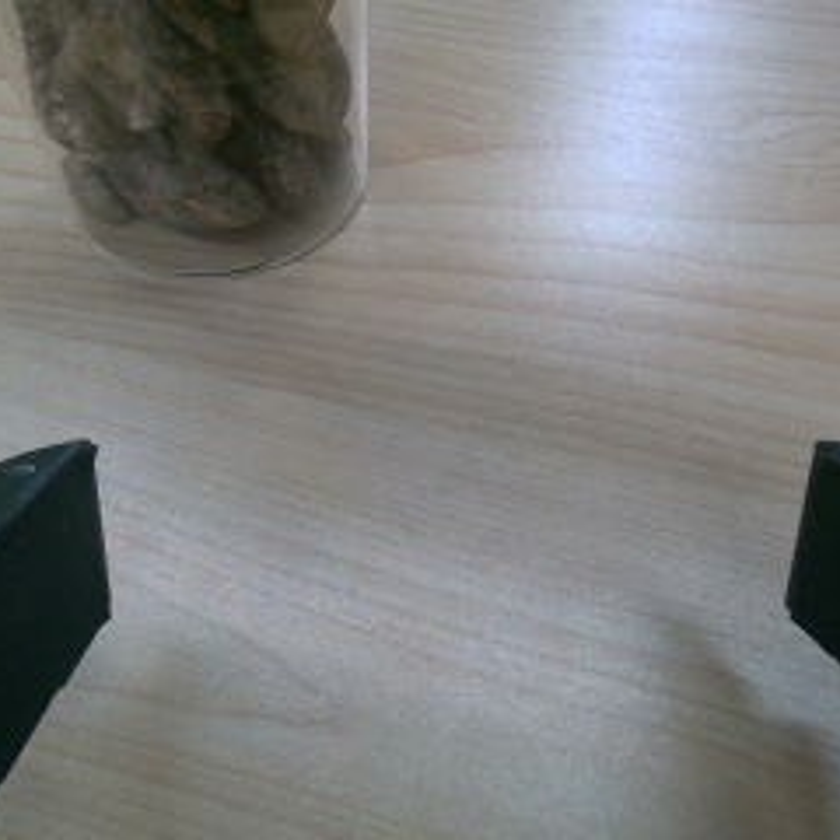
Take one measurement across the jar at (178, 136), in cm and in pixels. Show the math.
Real size ~ 5.9 cm
Edges: (40, 136), (365, 136)
Size in the image = 365 - 40 = 325 px
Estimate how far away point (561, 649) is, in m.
0.11
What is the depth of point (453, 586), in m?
0.11
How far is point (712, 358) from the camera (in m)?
0.14
